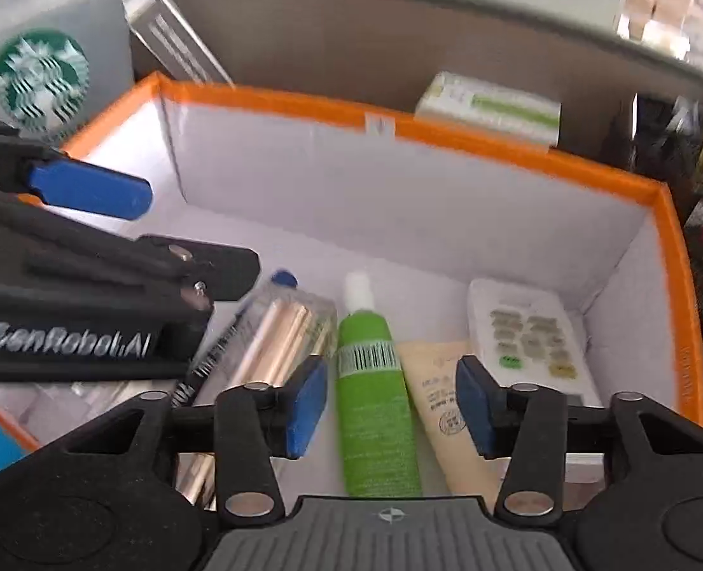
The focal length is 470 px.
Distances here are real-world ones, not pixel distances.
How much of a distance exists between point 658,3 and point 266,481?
33.0 centimetres

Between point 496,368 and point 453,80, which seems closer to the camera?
point 496,368

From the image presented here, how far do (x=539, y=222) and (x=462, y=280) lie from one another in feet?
0.217

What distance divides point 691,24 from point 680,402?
25.1 cm

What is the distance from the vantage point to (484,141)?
205 millimetres

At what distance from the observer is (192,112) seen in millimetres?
249

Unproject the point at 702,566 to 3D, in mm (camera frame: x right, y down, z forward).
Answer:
(40, 35, 37)

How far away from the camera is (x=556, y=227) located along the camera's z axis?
223 millimetres

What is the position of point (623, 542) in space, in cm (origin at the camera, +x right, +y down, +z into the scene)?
(3.3, 3.3, 4.5)

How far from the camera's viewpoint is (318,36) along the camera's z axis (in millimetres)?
329

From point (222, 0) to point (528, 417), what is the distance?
38.7 centimetres

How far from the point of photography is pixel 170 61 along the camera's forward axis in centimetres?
27.7

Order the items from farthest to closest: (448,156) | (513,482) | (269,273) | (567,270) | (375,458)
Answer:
(269,273) → (567,270) → (448,156) → (375,458) → (513,482)

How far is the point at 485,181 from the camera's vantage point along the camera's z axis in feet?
0.719

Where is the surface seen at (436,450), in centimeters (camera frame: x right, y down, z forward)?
(3.6, 7.2, 19.7)

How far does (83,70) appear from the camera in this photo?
0.823 ft

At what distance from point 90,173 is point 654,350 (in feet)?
0.744

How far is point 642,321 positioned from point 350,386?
5.33 inches

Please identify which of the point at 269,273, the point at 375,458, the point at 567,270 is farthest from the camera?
the point at 269,273

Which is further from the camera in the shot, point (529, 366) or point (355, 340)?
point (355, 340)

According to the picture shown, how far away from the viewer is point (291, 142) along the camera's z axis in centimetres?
24.3

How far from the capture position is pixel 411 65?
319 mm
